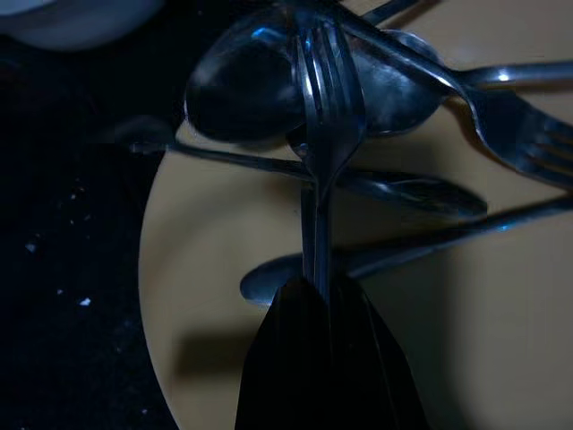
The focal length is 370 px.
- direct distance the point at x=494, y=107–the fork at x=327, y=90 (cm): 5.6
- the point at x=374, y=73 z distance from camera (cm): 12.0
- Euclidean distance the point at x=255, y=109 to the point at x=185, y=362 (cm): 8.8
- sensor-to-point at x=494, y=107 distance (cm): 11.6
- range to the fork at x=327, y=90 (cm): 10.8
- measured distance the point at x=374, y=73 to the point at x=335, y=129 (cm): 3.0
